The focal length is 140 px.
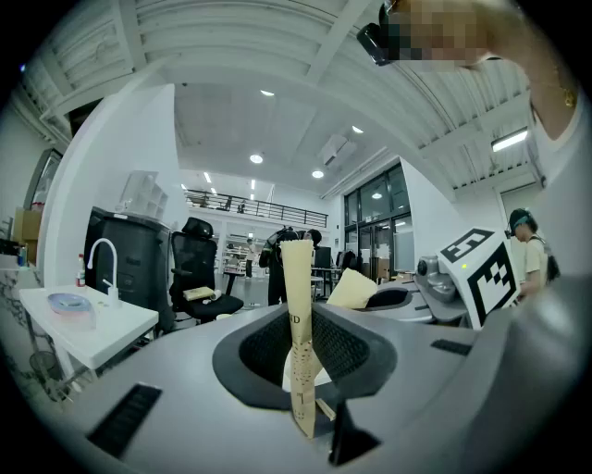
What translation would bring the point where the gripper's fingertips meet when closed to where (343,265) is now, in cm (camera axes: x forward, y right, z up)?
(523.9, 187.7, -111.1)

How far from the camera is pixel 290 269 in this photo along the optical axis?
0.086 m

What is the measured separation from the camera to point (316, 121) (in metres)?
3.964

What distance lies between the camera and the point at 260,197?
7154mm

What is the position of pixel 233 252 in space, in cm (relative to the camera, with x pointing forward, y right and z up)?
(560.1, -265.7, -68.6)

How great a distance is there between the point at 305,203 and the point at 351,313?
7.290m

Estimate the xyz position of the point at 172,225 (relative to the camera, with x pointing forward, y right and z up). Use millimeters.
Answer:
(2618, -2875, 248)

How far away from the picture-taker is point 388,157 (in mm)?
3905

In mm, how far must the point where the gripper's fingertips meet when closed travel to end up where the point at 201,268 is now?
1495

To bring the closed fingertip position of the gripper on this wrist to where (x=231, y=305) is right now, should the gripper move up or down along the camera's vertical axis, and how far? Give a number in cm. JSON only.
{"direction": "down", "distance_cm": 53.1}

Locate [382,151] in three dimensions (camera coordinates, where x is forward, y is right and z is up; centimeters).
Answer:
(383.2, 288.9, 284.8)

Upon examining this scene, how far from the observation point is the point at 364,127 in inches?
49.79

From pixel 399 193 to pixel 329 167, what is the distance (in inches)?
122.37

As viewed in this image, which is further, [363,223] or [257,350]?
[363,223]

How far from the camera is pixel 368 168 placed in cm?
475.2

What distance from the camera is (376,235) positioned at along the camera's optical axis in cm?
471.2

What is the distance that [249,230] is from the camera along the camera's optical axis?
20.240 ft

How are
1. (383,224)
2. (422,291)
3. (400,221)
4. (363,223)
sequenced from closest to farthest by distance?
(422,291), (400,221), (383,224), (363,223)

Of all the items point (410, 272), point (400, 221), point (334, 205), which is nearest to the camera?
point (410, 272)

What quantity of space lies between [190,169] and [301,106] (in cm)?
581.1

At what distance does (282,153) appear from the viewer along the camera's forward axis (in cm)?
541.9

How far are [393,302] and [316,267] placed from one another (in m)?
2.800

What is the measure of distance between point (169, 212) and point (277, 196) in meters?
4.992

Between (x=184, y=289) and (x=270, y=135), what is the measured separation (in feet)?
18.422

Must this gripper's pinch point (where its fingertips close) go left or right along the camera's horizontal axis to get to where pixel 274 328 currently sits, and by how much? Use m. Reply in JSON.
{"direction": "left", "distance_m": 0.022}

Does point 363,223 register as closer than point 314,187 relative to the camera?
Yes

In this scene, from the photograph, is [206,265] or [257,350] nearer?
[257,350]
